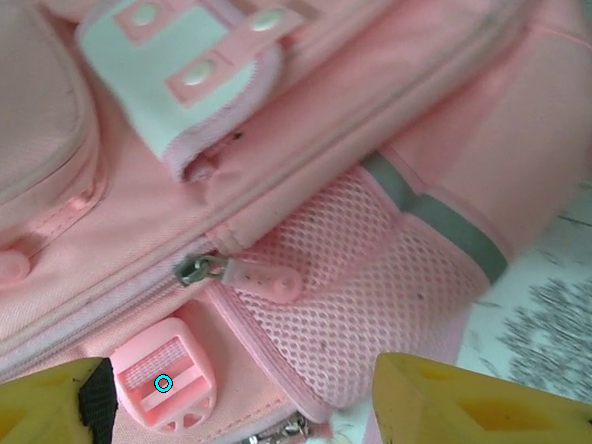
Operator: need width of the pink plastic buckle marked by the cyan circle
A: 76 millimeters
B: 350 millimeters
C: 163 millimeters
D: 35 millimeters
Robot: D
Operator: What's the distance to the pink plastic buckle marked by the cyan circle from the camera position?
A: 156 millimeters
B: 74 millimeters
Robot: A
